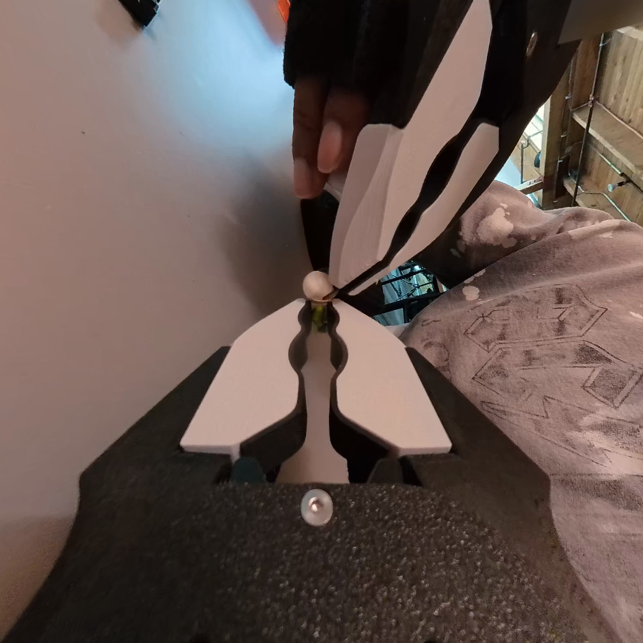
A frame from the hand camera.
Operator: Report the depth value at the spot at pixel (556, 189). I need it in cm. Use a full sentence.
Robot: Along the camera's viewing axis, the spot at pixel (556, 189) is 481.7 cm out.
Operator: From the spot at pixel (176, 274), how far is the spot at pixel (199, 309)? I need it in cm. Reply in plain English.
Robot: Straight-line distance, the spot at pixel (176, 274) to the spot at pixel (199, 309): 1.9 cm.
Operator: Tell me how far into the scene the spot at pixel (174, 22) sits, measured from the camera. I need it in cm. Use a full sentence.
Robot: From the viewpoint of this photo, the spot at pixel (174, 22) is 16.9 cm away.
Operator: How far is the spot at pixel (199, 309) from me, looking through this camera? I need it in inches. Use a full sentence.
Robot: The spot at pixel (199, 309) sits 5.1 in from the camera.
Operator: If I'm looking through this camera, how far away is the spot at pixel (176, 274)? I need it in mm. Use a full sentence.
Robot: The z-distance from the camera to the spot at pixel (176, 274) is 123 mm.
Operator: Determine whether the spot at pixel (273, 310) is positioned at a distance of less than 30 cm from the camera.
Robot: Yep
